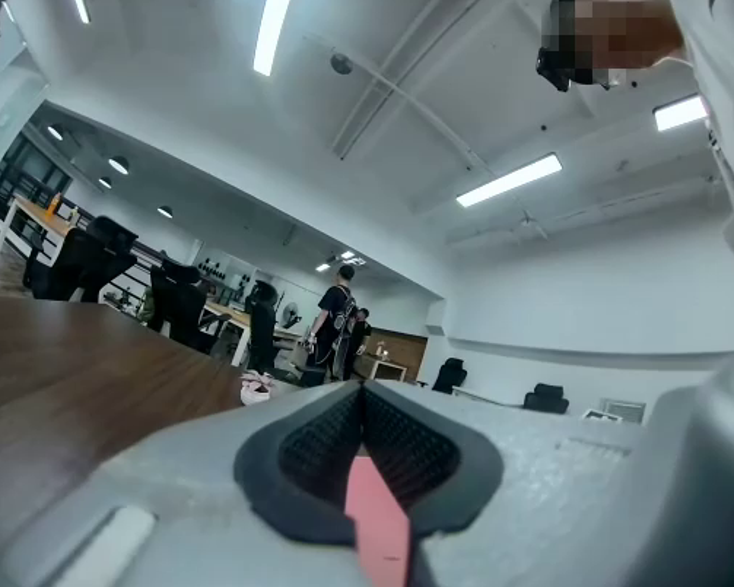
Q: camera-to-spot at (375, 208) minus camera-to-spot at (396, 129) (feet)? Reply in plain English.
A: Roughly 3 feet farther from the camera.
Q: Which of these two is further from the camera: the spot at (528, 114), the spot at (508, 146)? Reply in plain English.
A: It's the spot at (508, 146).
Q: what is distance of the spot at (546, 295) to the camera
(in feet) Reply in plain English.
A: Somewhere near 8 feet.
